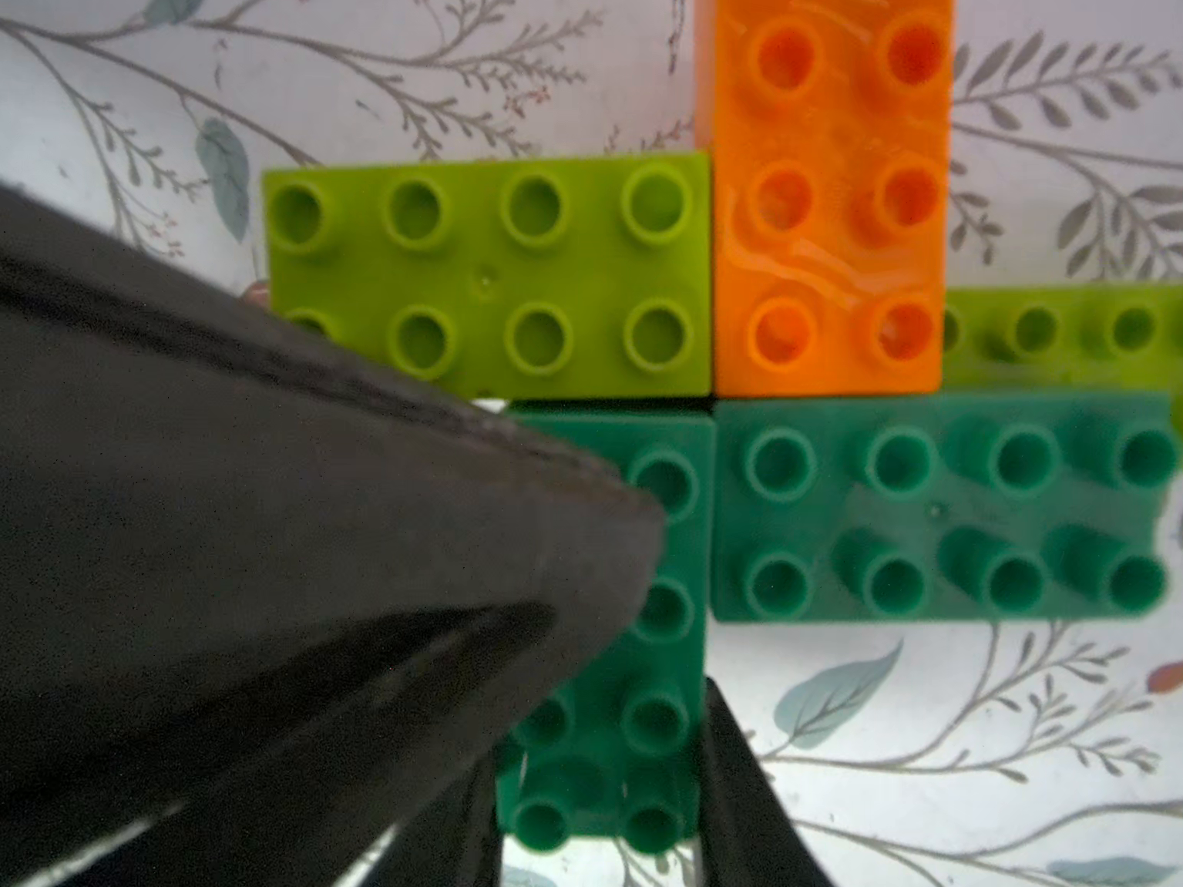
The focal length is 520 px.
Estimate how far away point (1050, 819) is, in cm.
12.1
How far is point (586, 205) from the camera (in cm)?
7.6
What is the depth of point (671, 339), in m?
0.078
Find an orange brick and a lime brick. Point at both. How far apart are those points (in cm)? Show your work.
Orange brick: at (826, 41), depth ≈ 7.3 cm
Lime brick: at (512, 278), depth ≈ 7.7 cm
Gap in the image plane ≈ 5.4 cm
Depth gap = 7.7 - 7.3 = 0.4 cm
Total distance = √(gap in the image plane² + depth gap²) = √(5.4² + 0.4²) = 5.4 cm
